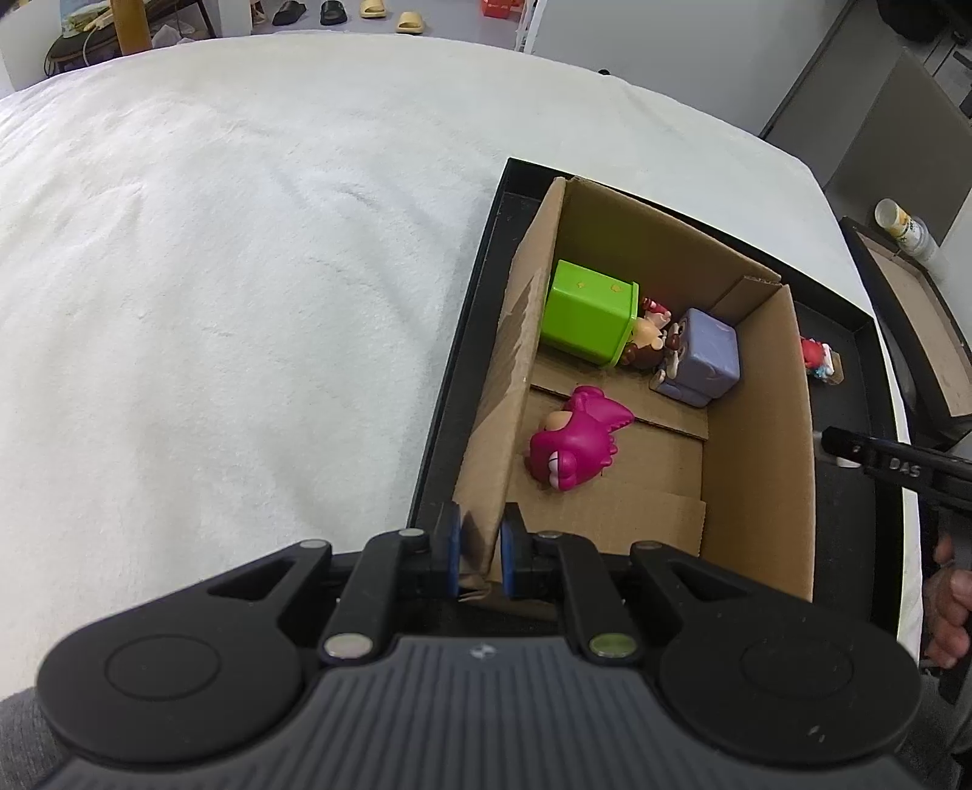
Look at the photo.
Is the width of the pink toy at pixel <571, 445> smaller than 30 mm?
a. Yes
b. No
b
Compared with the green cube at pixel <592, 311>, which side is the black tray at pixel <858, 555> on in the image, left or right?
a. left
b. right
b
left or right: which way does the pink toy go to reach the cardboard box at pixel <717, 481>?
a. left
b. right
b
